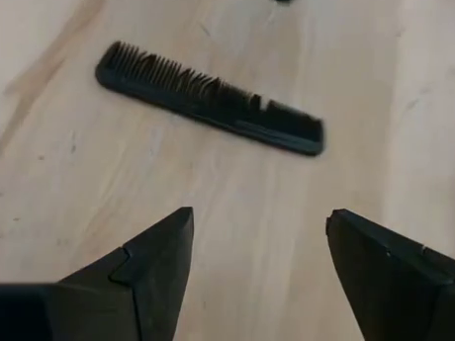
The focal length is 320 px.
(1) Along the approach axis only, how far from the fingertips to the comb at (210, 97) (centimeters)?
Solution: 8.4 cm
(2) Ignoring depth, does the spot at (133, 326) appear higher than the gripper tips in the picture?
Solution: no
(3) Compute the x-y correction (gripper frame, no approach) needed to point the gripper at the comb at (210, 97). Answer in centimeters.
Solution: 2.1 cm to the left, then 2.8 cm up
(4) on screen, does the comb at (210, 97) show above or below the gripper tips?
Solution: above
